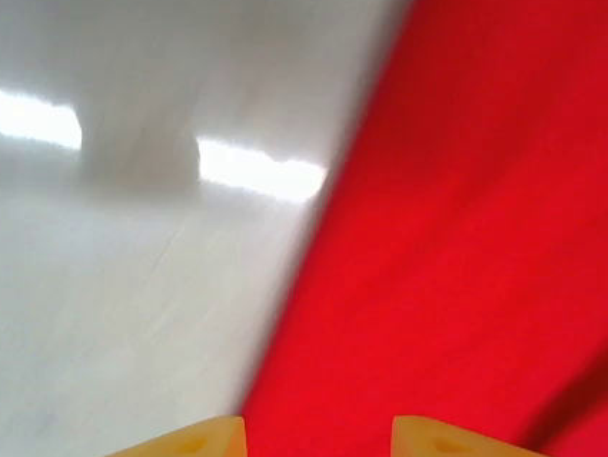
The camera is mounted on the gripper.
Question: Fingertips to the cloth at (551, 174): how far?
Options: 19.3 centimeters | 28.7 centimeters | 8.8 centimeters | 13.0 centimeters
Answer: 8.8 centimeters

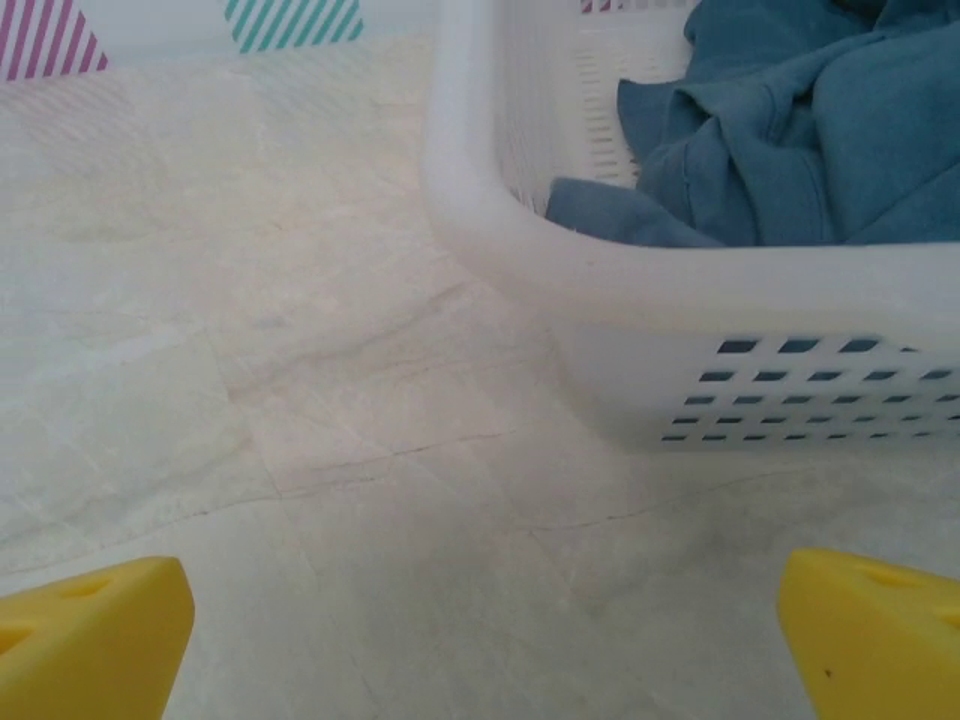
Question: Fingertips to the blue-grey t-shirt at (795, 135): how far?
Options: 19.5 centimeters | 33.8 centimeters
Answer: 19.5 centimeters

